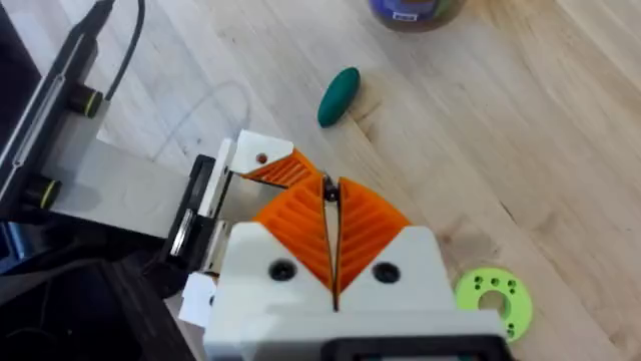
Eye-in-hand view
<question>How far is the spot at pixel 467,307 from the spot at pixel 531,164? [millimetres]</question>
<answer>203 mm</answer>
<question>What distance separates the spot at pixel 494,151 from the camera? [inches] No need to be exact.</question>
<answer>19 in</answer>
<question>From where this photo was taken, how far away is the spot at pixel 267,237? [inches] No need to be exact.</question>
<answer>5 in</answer>
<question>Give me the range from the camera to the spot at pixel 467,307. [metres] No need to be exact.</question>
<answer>0.45 m</answer>
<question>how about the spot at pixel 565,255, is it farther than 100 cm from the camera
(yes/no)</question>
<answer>no</answer>
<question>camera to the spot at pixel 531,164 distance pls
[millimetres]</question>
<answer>480 mm</answer>
